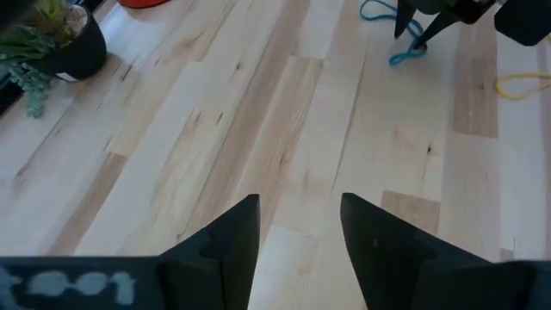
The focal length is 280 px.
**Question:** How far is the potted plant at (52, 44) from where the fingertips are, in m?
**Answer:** Approximately 0.377 metres

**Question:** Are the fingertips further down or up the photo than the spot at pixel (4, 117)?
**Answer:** Down

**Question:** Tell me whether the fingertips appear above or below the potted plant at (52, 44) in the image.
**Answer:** Below

